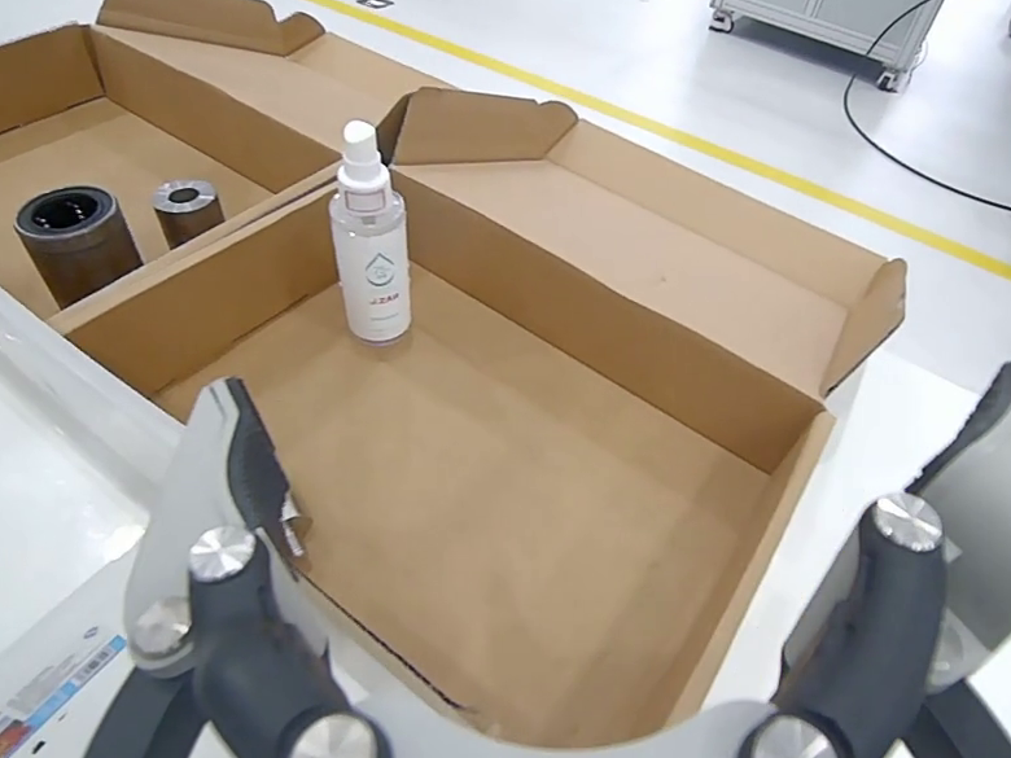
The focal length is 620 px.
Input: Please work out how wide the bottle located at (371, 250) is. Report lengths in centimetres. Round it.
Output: around 4 centimetres
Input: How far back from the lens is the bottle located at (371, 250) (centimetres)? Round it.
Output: around 35 centimetres
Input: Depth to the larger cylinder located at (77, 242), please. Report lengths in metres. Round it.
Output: around 0.33 metres
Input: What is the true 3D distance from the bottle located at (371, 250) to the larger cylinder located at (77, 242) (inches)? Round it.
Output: around 6 inches
